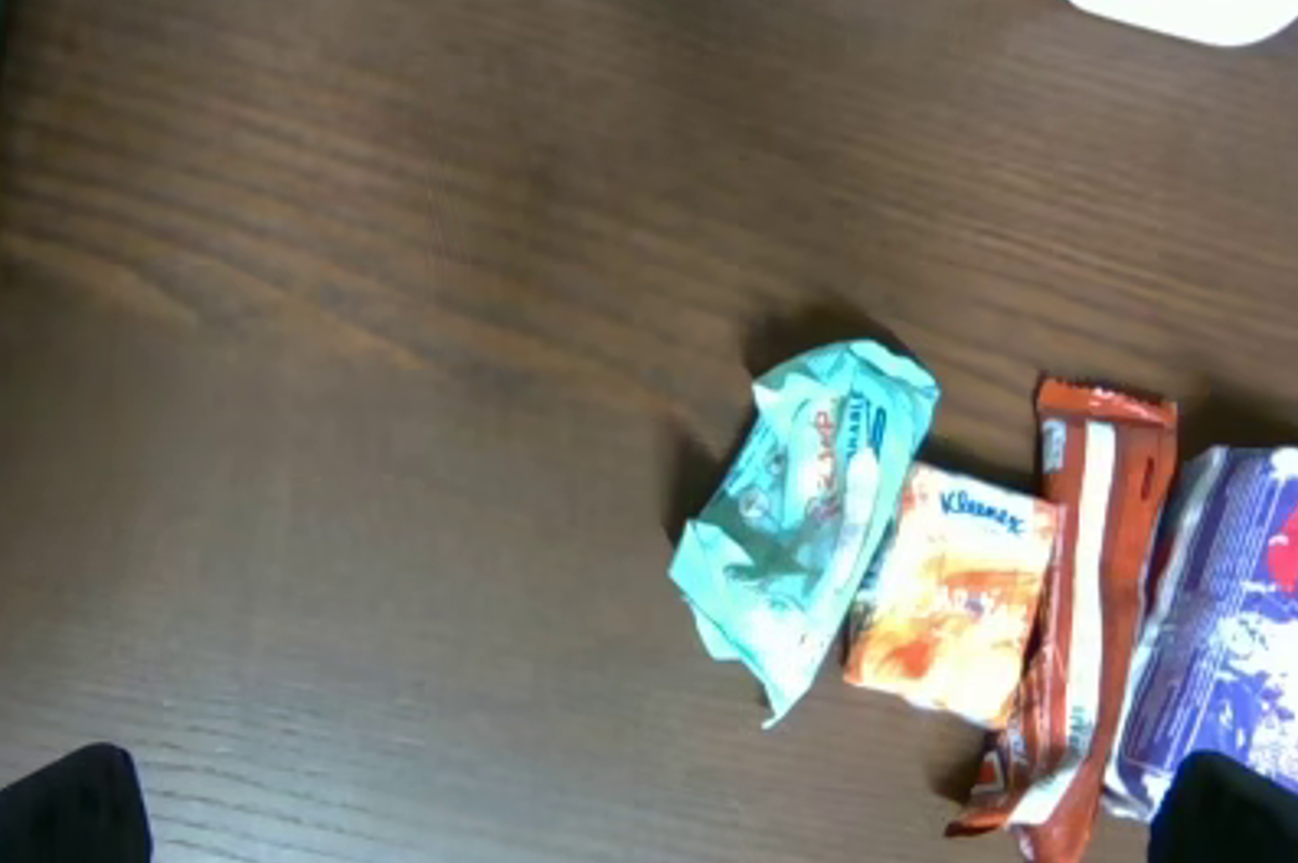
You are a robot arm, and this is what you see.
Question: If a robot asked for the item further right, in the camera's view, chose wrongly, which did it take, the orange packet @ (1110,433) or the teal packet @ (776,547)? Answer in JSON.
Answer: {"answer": "the teal packet"}

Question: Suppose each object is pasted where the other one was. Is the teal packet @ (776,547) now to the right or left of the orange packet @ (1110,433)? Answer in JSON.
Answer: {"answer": "right"}

